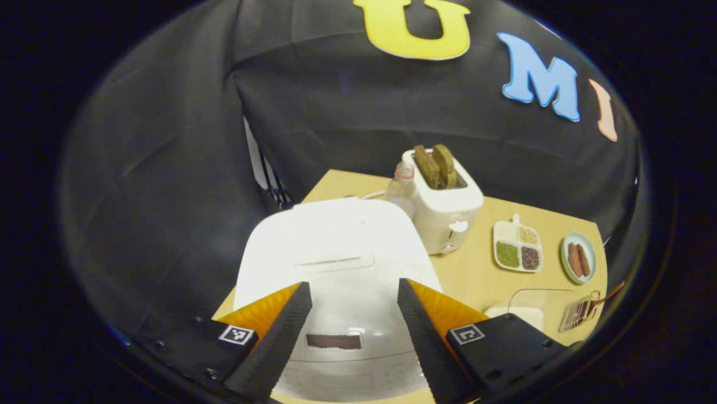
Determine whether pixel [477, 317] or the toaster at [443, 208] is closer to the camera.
Looks like pixel [477, 317].

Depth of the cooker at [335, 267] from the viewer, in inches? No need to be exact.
Roughly 8 inches.

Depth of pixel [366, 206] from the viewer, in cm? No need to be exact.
Pixel [366, 206] sits about 28 centimeters away.

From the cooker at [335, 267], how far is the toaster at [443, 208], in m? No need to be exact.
My estimate is 0.24 meters.

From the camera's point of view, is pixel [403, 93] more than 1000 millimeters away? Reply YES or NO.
NO

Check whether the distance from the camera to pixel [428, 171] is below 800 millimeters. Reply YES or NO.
YES

